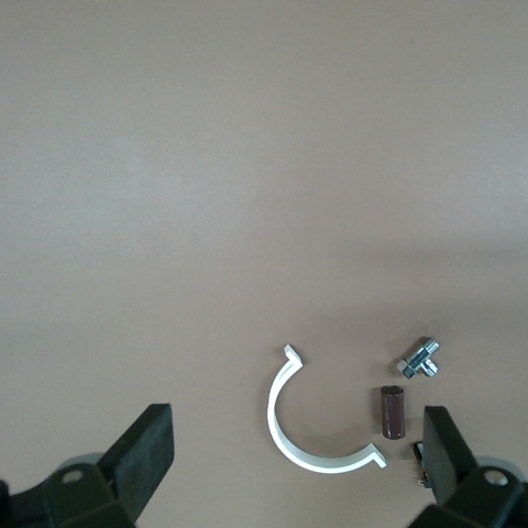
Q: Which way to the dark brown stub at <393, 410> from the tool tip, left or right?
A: Right, as far as I can tell.
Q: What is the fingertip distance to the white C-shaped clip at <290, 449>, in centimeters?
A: It's 41.5 centimeters.
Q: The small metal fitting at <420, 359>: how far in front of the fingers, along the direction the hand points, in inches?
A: Still 14.5 inches.
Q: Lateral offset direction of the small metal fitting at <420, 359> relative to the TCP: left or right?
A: Right, no doubt.
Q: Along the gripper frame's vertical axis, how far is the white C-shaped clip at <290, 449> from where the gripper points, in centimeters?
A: The gripper's vertical error to the white C-shaped clip at <290, 449>, expressed in its own frame, is 20.1 centimeters down.
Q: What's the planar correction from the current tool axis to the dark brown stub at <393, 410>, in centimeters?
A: To center the dark brown stub at <393, 410> on the tool axis, the gripper moves 9.6 centimeters to the right and 15.0 centimeters down.
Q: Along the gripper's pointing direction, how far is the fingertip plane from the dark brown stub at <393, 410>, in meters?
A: Approx. 0.362 meters.
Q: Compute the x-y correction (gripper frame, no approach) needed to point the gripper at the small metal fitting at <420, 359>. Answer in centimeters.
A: Shift 13.1 centimeters to the right and 8.4 centimeters down.
